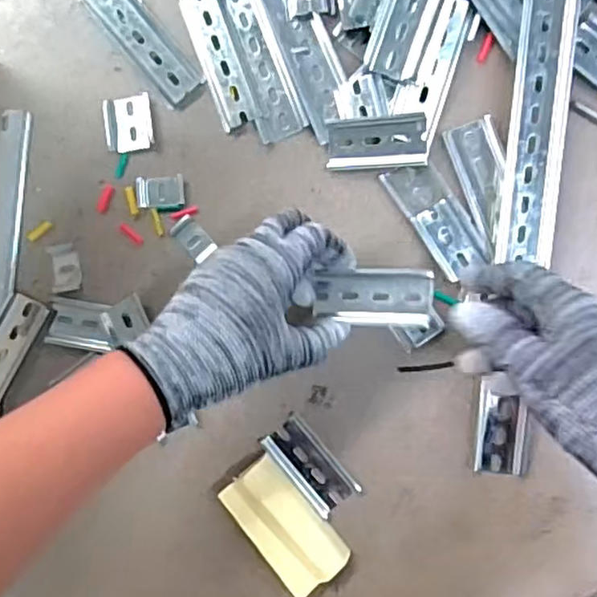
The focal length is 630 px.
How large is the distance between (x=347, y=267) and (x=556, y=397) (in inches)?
5.94

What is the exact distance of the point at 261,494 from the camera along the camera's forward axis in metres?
0.445

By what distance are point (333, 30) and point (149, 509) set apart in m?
0.376

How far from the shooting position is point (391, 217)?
1.494ft

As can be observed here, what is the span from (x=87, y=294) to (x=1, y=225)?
0.087m

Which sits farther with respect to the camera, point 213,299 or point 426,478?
point 426,478

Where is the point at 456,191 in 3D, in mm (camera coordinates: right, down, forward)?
(110, -75, 449)

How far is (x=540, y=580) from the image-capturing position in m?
0.455

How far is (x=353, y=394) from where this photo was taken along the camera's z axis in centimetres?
46.2

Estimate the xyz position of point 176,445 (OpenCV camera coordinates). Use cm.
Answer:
(-9.1, 11.0, 46.7)

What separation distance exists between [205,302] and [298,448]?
166 millimetres

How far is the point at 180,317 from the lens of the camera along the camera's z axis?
0.350 meters

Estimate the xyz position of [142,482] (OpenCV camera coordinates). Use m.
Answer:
(-0.117, 0.138, 0.467)

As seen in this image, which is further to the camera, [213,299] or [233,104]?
[233,104]

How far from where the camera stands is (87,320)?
1.556ft

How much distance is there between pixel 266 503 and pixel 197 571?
0.265 ft

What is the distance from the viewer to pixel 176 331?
344mm

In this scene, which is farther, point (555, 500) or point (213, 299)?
point (555, 500)

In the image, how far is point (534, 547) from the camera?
0.455m

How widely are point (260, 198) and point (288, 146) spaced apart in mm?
43

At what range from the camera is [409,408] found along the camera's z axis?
45.7 cm
